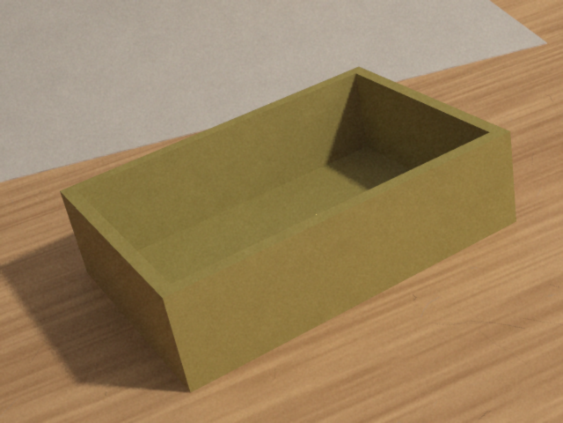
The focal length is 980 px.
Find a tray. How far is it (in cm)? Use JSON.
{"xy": [277, 190], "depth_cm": 45.6}
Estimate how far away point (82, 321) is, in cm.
39.8
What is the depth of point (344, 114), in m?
0.463
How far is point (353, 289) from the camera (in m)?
0.370
